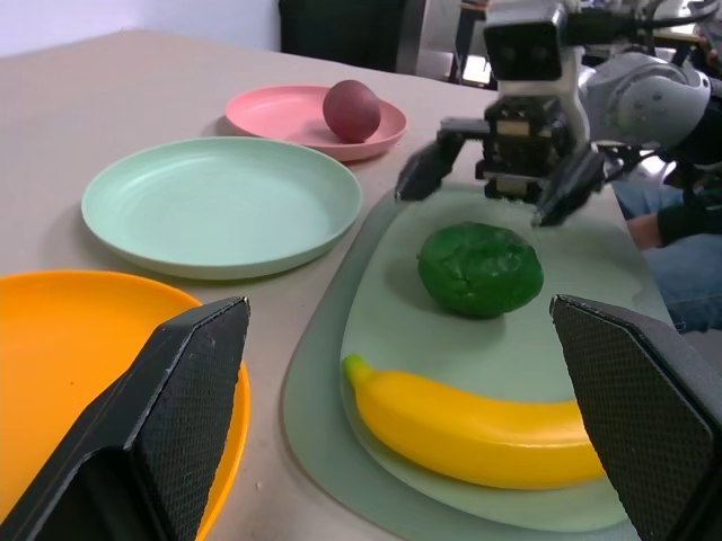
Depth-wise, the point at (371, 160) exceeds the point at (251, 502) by twenty-seven centimetres.
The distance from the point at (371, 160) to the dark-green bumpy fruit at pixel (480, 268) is twenty-four centimetres.
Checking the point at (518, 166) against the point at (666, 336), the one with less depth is the point at (666, 336).
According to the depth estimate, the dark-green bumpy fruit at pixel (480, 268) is twenty-three centimetres from the camera.
